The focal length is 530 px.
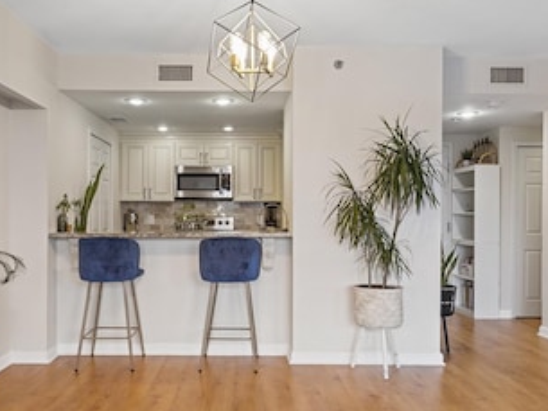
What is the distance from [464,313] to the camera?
6.89 m

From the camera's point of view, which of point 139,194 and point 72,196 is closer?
point 72,196

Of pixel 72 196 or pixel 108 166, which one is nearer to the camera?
pixel 72 196

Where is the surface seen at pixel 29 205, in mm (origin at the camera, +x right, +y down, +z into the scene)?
(-1972, 4, 4173)

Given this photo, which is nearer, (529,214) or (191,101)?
(191,101)

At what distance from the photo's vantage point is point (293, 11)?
143 inches

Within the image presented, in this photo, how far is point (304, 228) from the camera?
435 cm

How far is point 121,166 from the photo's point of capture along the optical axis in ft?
22.1

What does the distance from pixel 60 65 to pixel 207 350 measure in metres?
2.71

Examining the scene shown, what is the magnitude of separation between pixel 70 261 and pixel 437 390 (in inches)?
119

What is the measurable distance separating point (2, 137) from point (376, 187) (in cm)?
293

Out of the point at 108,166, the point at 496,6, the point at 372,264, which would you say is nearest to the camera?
the point at 496,6

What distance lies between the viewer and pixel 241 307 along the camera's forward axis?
15.0 feet

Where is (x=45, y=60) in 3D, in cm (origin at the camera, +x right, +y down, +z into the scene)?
(-181, -114, 413)

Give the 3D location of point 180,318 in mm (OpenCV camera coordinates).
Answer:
(-814, 977, 4523)

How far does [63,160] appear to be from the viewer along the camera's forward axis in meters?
4.58

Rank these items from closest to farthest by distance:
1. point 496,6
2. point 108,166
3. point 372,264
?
point 496,6, point 372,264, point 108,166

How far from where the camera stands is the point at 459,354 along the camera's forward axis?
15.7 ft

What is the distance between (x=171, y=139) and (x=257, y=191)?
128 cm

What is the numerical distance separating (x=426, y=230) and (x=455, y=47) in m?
1.50

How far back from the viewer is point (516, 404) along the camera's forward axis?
3483mm

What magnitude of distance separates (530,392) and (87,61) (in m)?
4.22

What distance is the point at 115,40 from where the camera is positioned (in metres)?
4.10
